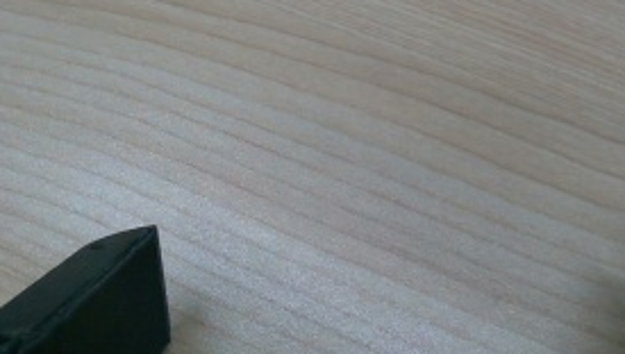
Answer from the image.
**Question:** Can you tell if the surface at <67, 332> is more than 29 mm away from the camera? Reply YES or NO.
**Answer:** YES

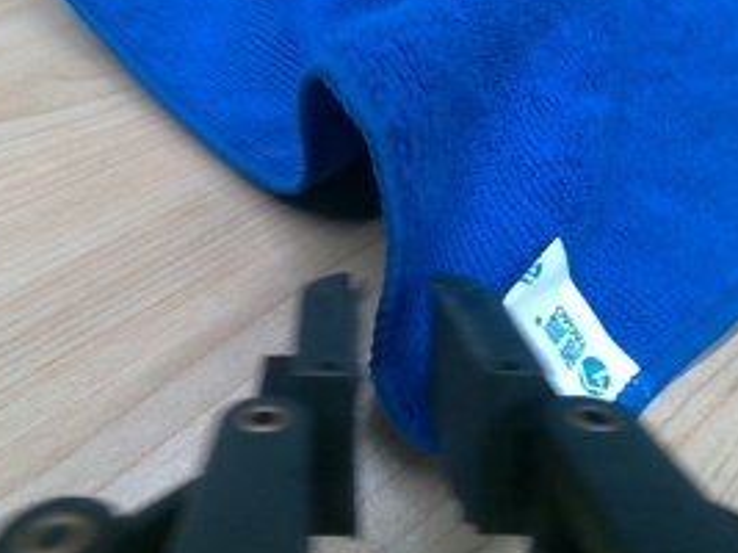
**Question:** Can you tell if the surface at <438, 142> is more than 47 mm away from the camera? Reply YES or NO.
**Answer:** YES

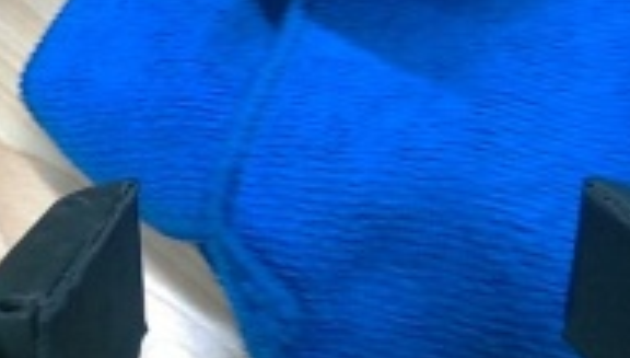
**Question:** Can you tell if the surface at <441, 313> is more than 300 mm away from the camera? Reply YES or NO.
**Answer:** NO

